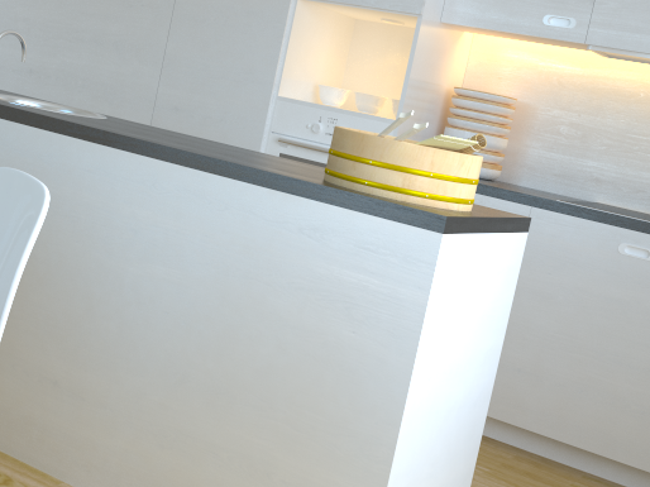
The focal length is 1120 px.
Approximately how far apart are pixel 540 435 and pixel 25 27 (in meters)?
3.09

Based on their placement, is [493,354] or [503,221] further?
[493,354]

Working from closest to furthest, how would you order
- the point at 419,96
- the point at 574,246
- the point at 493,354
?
the point at 493,354 → the point at 574,246 → the point at 419,96

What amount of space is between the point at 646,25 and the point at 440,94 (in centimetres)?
91

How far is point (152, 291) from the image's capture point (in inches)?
113

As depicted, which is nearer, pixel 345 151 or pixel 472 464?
pixel 345 151

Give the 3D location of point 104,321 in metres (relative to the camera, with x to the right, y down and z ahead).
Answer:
(-0.58, 0.21, 2.94)

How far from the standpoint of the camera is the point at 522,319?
4288 mm

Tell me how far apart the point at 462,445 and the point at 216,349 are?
0.70 m

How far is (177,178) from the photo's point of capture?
2.83m

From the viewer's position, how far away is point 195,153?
9.19ft

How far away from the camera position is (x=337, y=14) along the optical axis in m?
5.05

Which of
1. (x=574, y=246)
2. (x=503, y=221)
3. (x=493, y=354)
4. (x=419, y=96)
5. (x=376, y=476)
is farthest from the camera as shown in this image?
(x=419, y=96)

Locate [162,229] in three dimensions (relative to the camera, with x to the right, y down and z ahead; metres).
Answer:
(-0.42, -0.04, 2.85)

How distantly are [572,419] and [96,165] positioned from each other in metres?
2.13

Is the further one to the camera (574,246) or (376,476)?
(574,246)

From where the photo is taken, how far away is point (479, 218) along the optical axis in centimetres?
268

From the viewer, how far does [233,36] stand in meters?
4.85

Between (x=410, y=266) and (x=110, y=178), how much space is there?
2.88ft

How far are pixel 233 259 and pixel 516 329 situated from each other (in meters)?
1.83

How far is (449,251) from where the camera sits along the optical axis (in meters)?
2.56

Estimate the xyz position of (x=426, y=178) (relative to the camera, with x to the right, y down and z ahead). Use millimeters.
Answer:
(237, -153, 2659)

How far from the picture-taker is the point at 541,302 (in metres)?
4.25
